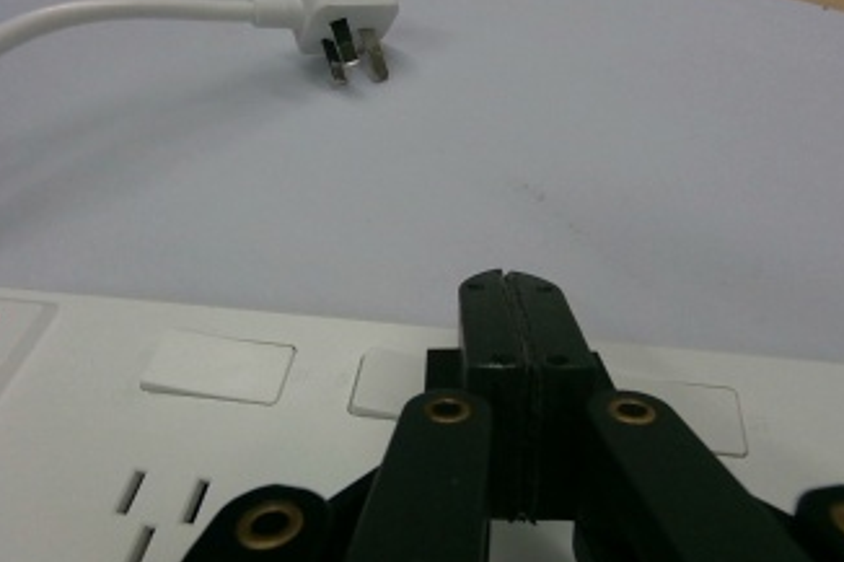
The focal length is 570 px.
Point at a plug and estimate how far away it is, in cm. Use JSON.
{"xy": [350, 6], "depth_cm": 20.2}
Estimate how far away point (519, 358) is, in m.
0.08
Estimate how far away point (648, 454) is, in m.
0.06
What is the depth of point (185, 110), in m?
0.22
